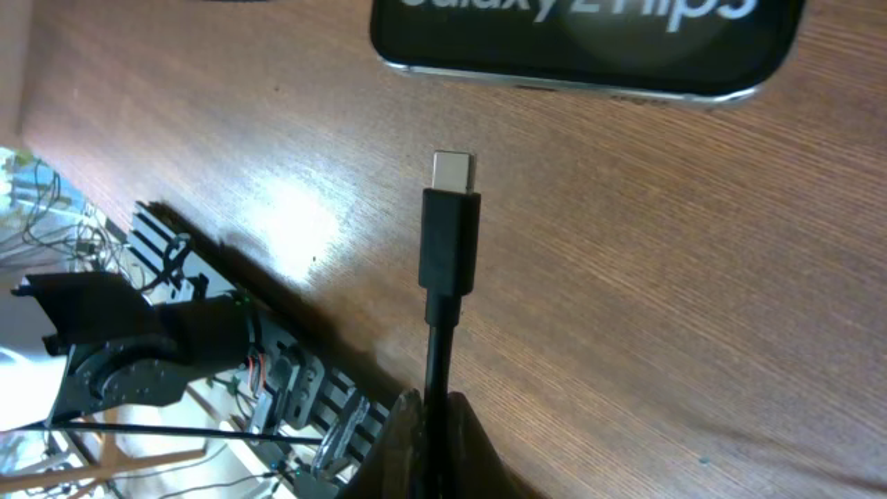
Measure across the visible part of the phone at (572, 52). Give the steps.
Actual size ≈ 6.6 cm
Opposite edges: (379, 52), (787, 52)
Apparent size = 787 − 379 = 408 px
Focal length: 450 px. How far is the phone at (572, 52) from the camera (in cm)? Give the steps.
Depth = focal length × actual size / apparent size = 450 × 6.6 / 408 = 7.3 cm
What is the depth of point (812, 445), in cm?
22.0
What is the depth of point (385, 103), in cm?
33.3
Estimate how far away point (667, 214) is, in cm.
24.6
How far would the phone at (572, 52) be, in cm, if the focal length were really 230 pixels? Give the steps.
Depth = focal length × actual size / apparent size = 230 × 6.6 / 408 = 3.7 cm
